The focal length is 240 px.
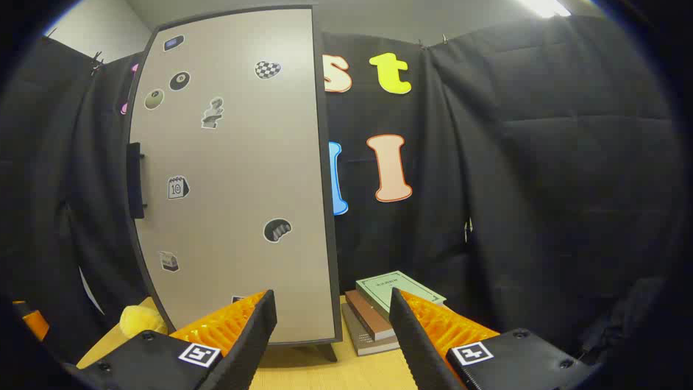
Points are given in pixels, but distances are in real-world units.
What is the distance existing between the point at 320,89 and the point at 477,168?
760 mm

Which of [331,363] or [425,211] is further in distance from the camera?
[425,211]

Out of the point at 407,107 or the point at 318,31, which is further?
the point at 407,107

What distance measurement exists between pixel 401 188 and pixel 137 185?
101.7 centimetres

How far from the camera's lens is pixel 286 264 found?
1.235ft

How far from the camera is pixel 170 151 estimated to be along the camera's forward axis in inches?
12.25

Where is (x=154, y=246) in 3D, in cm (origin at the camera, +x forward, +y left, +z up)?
(31.0, 34.4, -10.6)

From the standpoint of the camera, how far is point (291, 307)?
38.6cm

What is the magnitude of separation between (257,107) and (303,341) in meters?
0.527

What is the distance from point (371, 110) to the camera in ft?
3.610

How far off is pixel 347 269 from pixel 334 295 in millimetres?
713

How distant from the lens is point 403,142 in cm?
109.1

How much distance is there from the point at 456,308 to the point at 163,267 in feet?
3.696

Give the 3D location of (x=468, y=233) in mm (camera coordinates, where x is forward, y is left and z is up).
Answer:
(900, -528, -185)

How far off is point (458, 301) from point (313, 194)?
0.953 metres

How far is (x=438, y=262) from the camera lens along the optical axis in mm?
992

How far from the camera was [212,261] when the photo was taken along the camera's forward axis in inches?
13.48

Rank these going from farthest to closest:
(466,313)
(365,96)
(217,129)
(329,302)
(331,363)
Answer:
(365,96), (466,313), (331,363), (329,302), (217,129)

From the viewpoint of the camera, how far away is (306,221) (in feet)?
1.244

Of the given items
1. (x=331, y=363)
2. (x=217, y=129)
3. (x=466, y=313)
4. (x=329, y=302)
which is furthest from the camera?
(x=466, y=313)

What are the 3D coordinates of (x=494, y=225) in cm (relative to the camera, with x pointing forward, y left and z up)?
(80.7, -59.6, -13.6)

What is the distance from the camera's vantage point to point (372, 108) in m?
1.103
